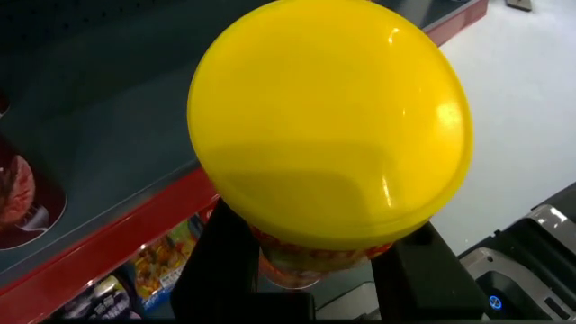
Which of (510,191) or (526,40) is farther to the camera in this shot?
(526,40)

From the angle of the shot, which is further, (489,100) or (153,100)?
(489,100)

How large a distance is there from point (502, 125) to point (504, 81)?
0.437 m

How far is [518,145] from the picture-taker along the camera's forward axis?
1.741 m

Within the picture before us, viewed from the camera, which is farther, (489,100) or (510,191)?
(489,100)

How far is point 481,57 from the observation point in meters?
2.205

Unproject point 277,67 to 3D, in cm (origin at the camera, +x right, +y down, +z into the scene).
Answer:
(-0.3, -2.3, 6.7)

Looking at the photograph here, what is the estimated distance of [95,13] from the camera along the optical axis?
0.389 meters

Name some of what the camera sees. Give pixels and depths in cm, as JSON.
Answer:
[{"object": "red chip can", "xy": [328, 126], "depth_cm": 6.3}]

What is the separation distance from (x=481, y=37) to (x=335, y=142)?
2.912 m

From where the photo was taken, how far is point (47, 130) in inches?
11.27

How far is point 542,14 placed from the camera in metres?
2.454

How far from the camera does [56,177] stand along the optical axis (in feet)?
0.837

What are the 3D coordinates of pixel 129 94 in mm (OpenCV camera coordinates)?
(-179, -82, 325)

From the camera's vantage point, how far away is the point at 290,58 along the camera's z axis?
0.221ft

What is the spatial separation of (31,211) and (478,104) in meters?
2.269

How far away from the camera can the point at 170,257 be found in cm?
57.8

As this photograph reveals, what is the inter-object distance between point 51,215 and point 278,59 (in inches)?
9.70
